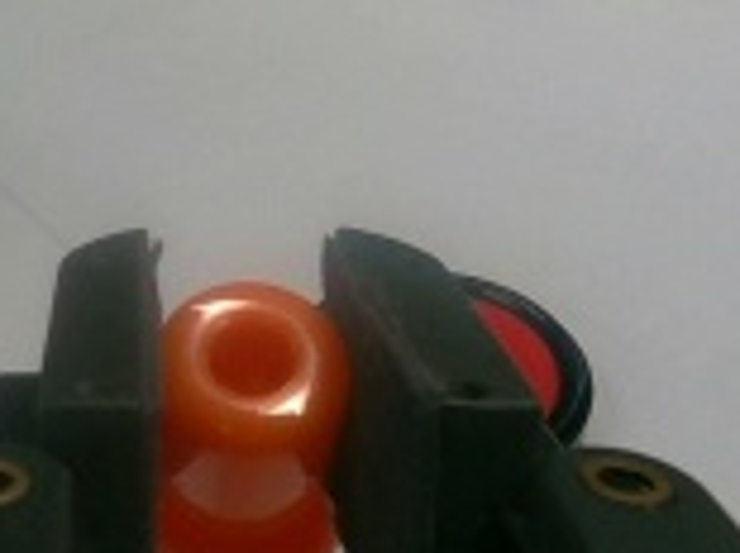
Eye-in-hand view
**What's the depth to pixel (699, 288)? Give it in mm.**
289 mm or so.

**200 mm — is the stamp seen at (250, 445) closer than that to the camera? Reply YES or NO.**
YES

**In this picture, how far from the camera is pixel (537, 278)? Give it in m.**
Somewhere near 0.291 m.

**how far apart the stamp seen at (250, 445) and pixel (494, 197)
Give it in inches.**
Close to 9.8 in.

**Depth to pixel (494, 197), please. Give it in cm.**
About 32.1 cm.

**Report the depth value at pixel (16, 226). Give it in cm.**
Approximately 30.9 cm.

